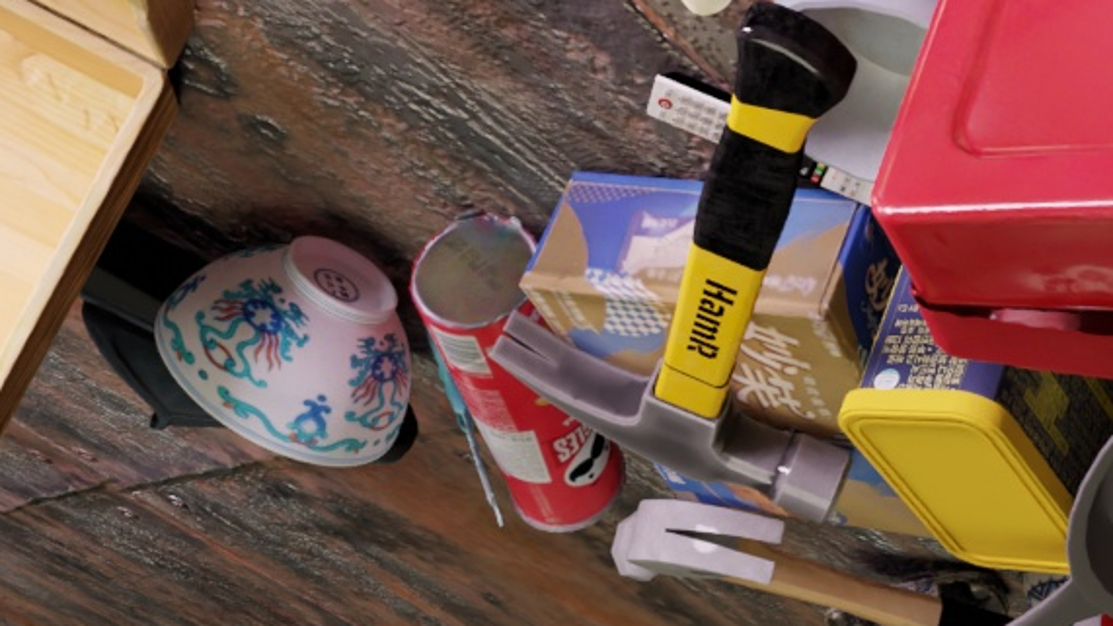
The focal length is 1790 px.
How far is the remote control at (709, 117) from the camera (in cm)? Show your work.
Edges: (651, 88), (872, 184)
Real size across the view ~ 10.0 cm
Size in pixels = sqrt((872 - 651)**2 + (184 - 88)**2) = 241 px
Depth = focal length * real size / size in pixels = 1790 * 10.0 / 241 = 74.3 cm
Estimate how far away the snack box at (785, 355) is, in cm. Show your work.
Edges: (520, 282), (893, 282)
Real size across the view ~ 17.9 cm
Size in pixels = 893 - 520 = 373 px
Depth = focal length * real size / size in pixels = 1790 * 17.9 / 373 = 85.9 cm
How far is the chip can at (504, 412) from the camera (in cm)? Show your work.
Edges: (453, 220), (583, 529)
Real size across the view ~ 18.3 cm
Size in pixels = sqrt((583 - 453)**2 + (529 - 220)**2) = 335 px
Depth = focal length * real size / size in pixels = 1790 * 18.3 / 335 = 97.8 cm
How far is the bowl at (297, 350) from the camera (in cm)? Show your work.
Edges: (156, 347), (409, 347)
Real size across the view ~ 13.7 cm
Size in pixels = 409 - 156 = 253 px
Depth = focal length * real size / size in pixels = 1790 * 13.7 / 253 = 96.9 cm
